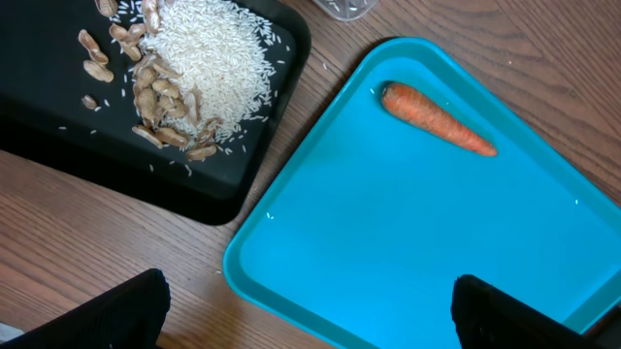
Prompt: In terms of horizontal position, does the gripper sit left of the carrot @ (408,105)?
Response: Yes

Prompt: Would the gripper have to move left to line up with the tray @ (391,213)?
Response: No

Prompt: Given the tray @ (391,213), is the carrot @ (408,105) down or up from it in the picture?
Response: Up

